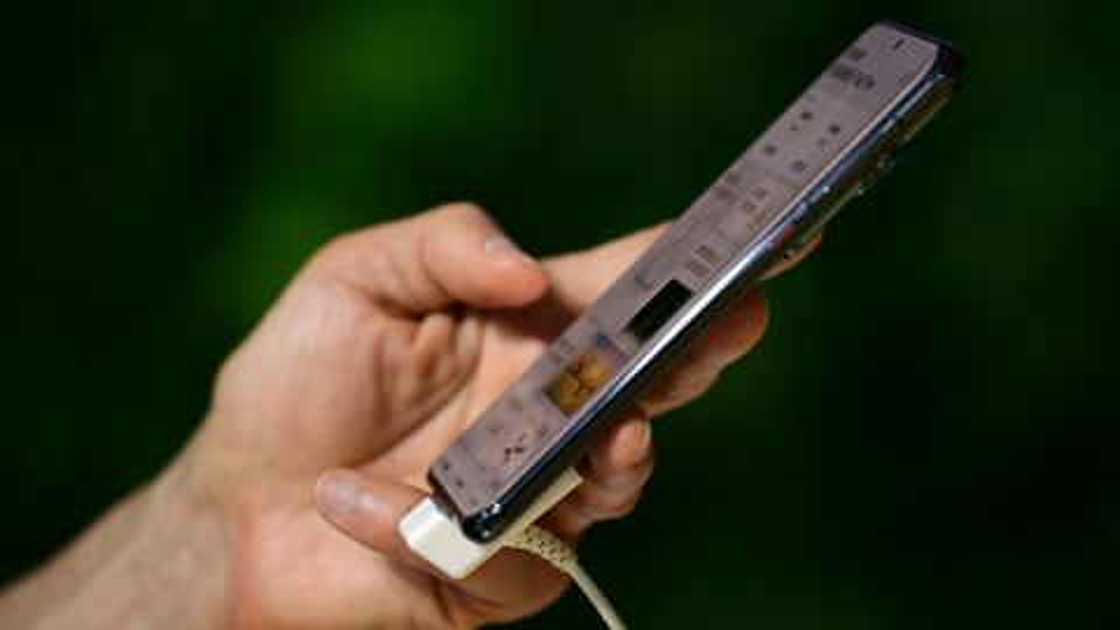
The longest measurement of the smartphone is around 6.0 in.
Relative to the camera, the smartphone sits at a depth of 16.6 in.
